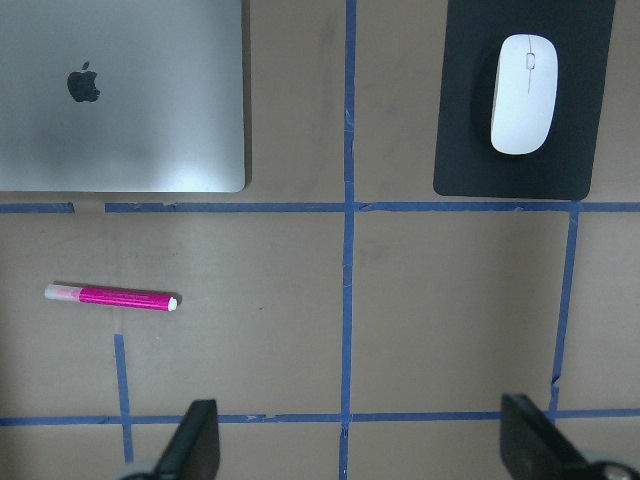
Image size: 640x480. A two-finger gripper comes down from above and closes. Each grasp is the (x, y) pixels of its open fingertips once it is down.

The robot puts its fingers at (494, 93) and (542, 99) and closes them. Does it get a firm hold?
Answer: No

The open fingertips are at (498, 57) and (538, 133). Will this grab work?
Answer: No

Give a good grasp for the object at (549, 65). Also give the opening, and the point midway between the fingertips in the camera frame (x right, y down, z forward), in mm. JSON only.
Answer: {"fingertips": [[479, 95], [557, 98]], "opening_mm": 80, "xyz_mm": [196, -143, 463]}

